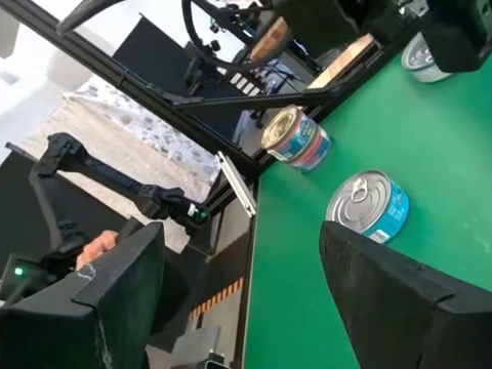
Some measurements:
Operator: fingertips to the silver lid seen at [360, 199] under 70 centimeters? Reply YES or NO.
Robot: YES
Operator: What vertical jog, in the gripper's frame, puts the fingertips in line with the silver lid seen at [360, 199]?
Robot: 8.9 centimeters down
